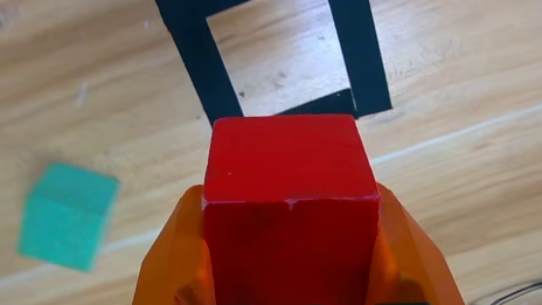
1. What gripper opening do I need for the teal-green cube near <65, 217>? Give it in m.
0.042 m.
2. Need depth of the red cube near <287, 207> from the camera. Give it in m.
0.106 m.
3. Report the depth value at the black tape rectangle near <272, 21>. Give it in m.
0.238 m.
